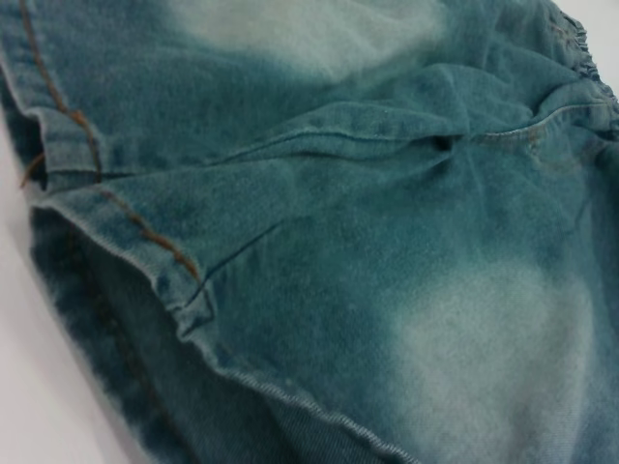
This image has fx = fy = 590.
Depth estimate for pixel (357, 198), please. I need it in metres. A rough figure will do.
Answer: 0.26 m
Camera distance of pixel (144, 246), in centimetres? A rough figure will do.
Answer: 18 cm
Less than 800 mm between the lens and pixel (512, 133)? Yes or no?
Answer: yes
